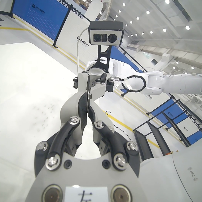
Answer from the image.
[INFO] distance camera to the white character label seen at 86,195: 5 cm
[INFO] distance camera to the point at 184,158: 33 cm
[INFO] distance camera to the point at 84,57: 281 cm
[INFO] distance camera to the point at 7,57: 31 cm
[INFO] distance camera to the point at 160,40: 607 cm
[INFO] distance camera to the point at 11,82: 26 cm
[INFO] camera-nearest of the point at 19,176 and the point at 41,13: The point at 19,176
